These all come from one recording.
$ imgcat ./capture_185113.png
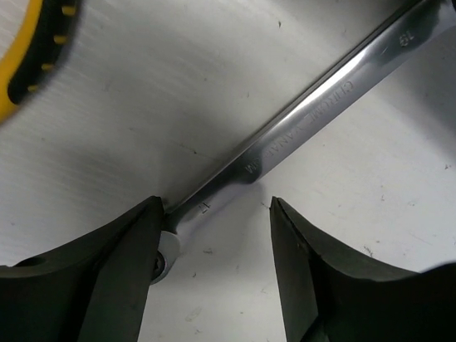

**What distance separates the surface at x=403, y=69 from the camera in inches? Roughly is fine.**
6 in.

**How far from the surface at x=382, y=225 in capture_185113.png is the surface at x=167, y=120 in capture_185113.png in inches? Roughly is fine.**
5 in.

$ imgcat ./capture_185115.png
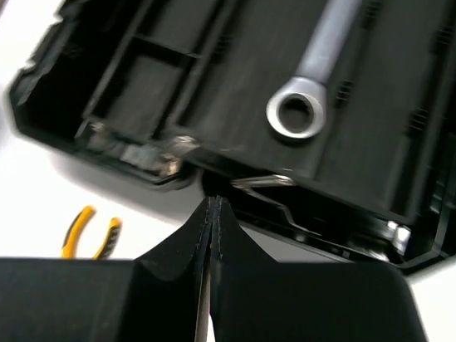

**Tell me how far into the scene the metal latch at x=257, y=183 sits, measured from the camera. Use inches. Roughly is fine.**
9 in.

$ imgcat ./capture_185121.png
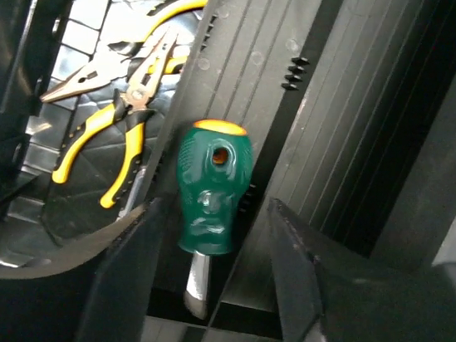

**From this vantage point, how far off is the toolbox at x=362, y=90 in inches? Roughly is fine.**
7 in.

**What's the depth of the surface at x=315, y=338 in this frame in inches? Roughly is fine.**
3 in.

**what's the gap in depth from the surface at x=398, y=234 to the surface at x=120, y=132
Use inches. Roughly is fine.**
6 in.

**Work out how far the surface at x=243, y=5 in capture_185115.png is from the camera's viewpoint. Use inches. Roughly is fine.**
9 in.

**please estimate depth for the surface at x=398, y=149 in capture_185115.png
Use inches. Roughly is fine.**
9 in.

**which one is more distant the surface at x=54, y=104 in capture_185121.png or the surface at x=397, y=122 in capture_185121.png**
The surface at x=54, y=104 in capture_185121.png.

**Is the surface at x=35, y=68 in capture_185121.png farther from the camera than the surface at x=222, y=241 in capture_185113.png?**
Yes.

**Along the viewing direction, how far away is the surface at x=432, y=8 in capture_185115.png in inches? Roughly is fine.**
10 in.

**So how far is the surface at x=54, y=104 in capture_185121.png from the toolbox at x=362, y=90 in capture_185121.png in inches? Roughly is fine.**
9 in.

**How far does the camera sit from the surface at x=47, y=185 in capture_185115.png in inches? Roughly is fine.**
17 in.

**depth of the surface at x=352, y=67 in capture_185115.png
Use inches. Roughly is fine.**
9 in.

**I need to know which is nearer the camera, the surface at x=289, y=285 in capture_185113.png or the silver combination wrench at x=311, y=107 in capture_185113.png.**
The surface at x=289, y=285 in capture_185113.png.

